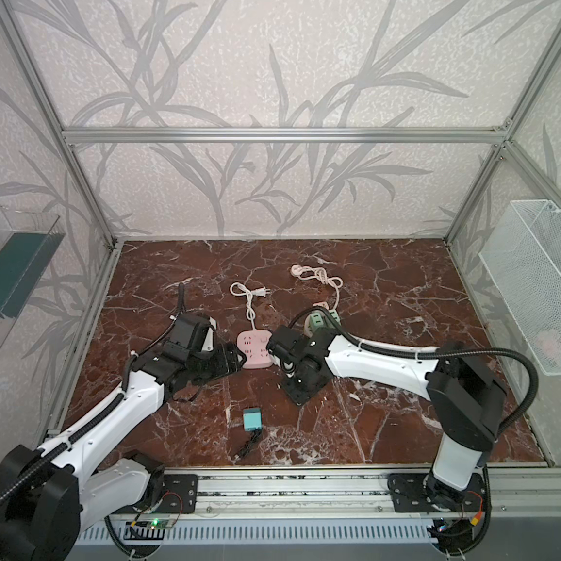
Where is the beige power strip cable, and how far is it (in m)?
(302, 272), 1.126 m
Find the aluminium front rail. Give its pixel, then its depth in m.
(522, 492), 0.769 m
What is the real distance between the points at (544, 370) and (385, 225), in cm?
65.7
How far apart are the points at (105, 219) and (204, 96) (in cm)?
54.8
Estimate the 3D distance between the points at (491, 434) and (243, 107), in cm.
86.5
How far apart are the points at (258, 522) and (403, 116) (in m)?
1.030
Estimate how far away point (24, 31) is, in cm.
79.1
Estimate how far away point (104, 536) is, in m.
0.708
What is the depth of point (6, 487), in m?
0.410
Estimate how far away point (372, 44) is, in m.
0.827
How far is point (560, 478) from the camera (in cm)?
78.7
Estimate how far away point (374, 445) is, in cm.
81.7
